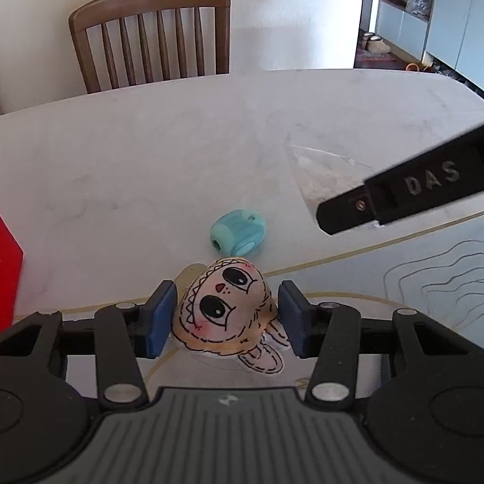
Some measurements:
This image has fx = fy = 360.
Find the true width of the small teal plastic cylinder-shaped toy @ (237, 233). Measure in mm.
About 38 millimetres, judging by the image.
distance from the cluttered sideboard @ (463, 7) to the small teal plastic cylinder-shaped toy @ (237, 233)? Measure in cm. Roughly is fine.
Straight line: 240 centimetres.
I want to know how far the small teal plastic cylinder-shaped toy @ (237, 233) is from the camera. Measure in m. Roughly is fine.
Close to 0.23 metres.
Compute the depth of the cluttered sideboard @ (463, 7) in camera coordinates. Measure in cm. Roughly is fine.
162 centimetres or so.
